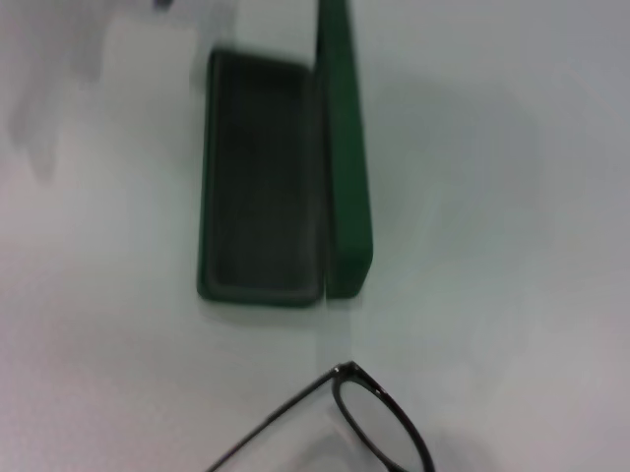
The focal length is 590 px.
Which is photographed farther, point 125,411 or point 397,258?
point 397,258

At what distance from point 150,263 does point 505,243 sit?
21.0cm

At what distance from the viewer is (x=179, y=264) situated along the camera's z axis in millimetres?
288

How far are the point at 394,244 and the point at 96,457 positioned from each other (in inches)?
7.17

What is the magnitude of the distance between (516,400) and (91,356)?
0.711 feet

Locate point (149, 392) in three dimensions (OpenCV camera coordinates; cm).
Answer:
(-7.5, 6.7, 26.0)

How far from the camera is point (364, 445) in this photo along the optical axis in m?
0.28

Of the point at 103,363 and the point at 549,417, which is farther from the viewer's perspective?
the point at 549,417

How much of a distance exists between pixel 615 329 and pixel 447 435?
0.462 ft

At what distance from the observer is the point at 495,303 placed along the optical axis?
1.127 ft

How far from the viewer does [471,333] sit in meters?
0.33

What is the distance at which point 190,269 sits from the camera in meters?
0.29

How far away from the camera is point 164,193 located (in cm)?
30.4

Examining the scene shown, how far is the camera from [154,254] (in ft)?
0.94

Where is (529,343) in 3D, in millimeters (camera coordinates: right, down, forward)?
(118, 60, 340)

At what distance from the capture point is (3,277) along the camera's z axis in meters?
0.26

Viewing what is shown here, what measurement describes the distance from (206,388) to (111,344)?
0.150ft

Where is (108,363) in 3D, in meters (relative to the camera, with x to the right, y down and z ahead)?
(-0.092, 0.054, 0.259)

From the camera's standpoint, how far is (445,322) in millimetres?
326

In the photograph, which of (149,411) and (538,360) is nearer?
(149,411)

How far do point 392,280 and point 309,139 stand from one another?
0.309ft
